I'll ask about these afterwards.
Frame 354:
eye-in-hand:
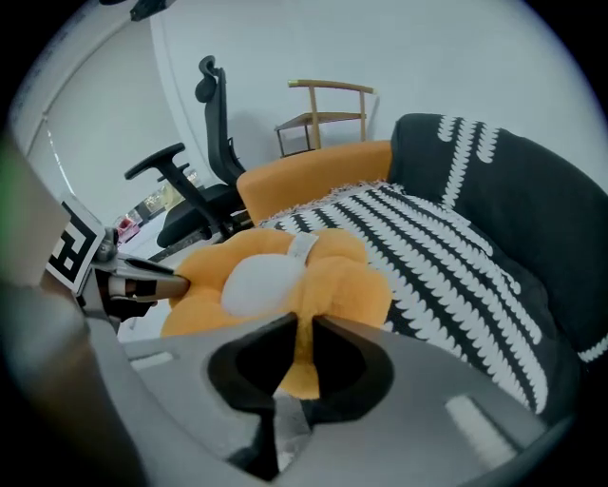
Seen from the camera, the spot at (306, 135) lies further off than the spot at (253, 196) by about 60.9 centimeters.
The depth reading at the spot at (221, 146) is 52.4 centimeters.
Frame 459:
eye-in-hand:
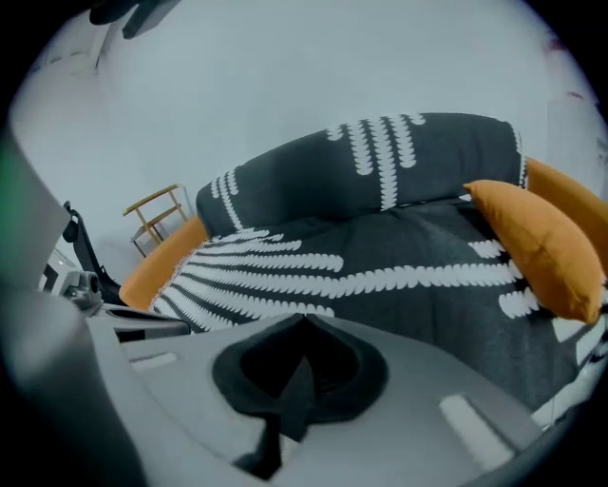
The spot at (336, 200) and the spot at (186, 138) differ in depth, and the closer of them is the spot at (336, 200).
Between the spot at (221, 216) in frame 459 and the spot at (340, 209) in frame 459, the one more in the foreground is the spot at (340, 209) in frame 459.
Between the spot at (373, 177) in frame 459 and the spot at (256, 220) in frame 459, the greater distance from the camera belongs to the spot at (256, 220) in frame 459.
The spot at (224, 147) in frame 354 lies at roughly 53.5 centimeters from the camera.
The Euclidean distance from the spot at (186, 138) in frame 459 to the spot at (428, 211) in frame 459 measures 101.6 centimeters.
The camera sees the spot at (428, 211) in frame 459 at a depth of 30.8 centimeters.
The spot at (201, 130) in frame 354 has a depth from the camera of 77.9 centimeters.
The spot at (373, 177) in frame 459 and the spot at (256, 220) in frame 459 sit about 41.6 centimeters from each other.
